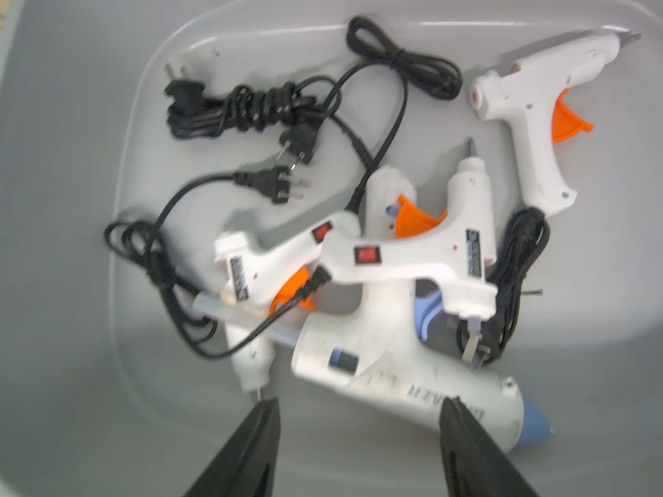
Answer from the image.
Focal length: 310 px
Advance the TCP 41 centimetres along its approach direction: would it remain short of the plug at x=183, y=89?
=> no
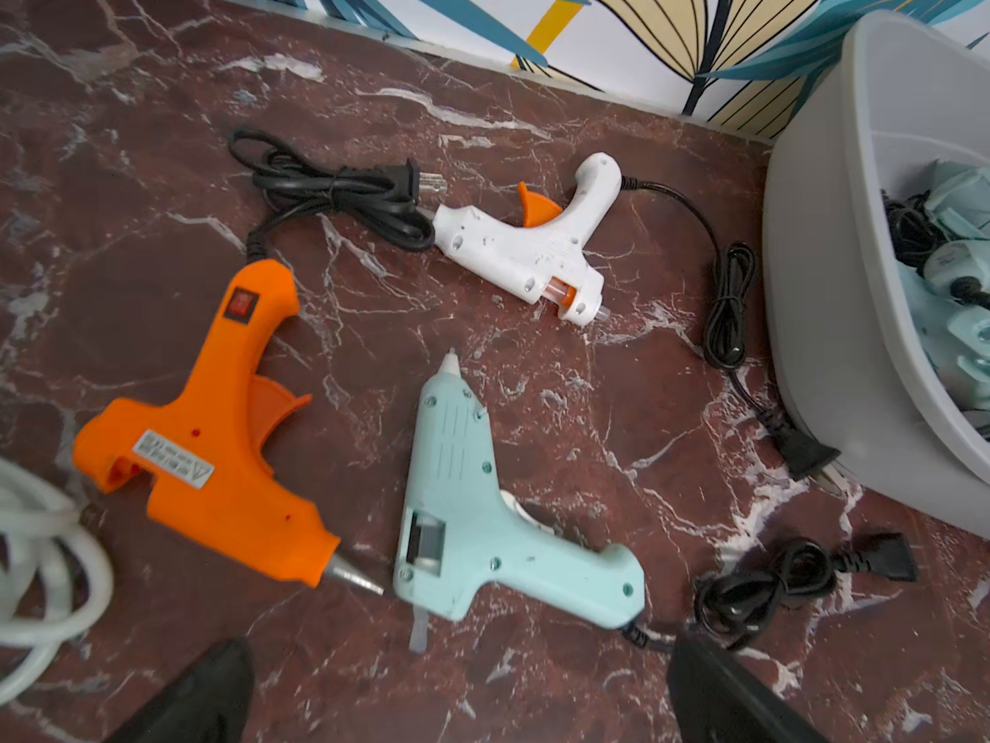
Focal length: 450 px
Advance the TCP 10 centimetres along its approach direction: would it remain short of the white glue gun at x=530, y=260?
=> yes
